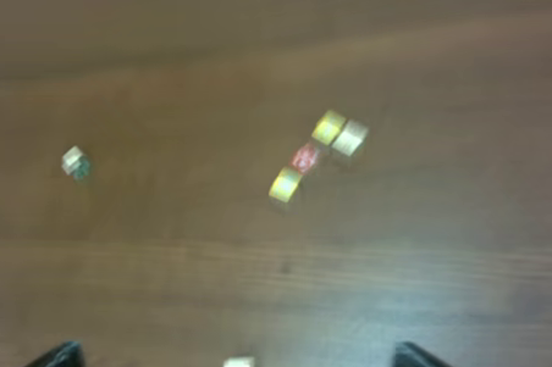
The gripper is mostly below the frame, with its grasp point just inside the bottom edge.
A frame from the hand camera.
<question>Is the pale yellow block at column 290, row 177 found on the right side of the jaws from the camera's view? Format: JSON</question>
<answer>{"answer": true}</answer>
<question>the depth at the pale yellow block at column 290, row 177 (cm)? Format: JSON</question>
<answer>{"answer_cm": 51.8}</answer>
